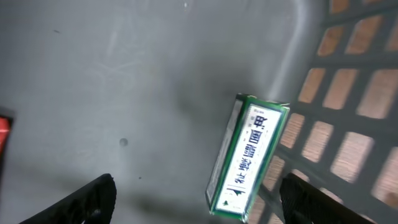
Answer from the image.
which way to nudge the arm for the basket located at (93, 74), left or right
Left
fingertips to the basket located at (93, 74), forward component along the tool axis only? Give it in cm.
7.2 centimetres
